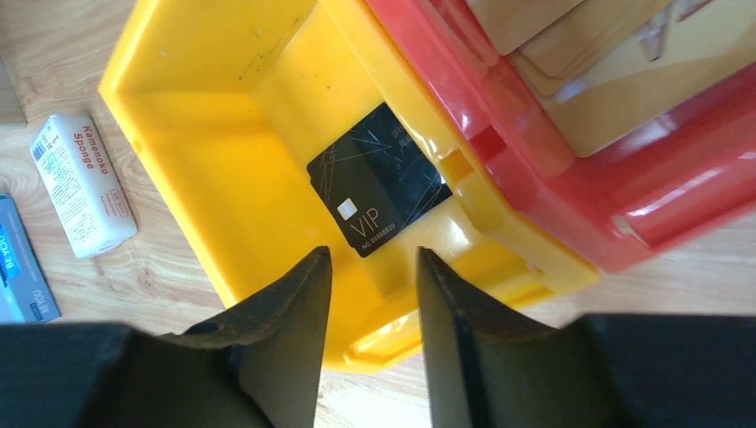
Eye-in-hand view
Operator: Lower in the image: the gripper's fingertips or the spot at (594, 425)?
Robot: The spot at (594, 425).
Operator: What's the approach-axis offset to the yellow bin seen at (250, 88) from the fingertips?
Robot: About 11.0 centimetres.
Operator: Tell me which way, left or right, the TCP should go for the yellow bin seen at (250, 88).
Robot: Left.
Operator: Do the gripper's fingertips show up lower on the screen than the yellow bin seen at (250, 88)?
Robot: Yes.
